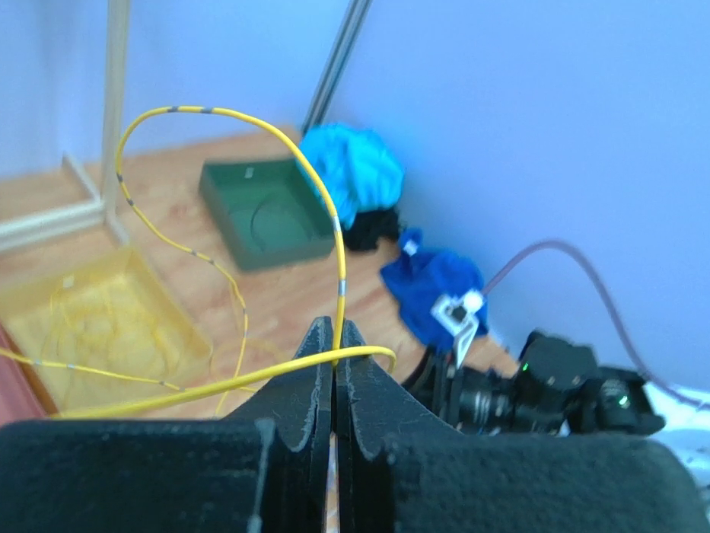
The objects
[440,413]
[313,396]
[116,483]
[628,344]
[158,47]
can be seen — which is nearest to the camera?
[116,483]

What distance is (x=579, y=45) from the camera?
2.369ft

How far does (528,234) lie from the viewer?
87.2cm

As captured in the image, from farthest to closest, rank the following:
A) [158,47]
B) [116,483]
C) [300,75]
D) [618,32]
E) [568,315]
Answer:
[300,75] → [568,315] → [158,47] → [618,32] → [116,483]

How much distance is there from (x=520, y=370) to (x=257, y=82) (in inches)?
28.76

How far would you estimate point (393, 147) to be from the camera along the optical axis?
39.75 inches

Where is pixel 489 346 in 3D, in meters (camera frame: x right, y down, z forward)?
(0.244, 0.145, 0.907)

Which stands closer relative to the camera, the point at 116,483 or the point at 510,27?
the point at 116,483

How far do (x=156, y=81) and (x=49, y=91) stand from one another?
0.162 m

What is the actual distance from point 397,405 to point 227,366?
631 millimetres

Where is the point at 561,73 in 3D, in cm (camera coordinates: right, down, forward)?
(30.9, -29.0, 75.2)

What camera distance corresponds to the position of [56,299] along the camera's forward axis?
62.6 cm

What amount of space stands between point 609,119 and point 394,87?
0.400 m

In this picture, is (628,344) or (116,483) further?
(628,344)

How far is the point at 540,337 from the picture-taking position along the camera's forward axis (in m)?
0.470

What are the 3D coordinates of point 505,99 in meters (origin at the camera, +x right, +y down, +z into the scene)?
(0.247, -0.275, 0.822)

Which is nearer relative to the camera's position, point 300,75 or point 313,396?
point 313,396

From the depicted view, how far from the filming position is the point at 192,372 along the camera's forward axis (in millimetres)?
608

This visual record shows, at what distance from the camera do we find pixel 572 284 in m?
0.848

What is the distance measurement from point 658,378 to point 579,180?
1.122ft

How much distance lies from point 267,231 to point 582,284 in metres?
0.542

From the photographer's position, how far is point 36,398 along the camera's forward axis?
1.809 ft

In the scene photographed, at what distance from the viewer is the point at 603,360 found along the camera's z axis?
85.7cm
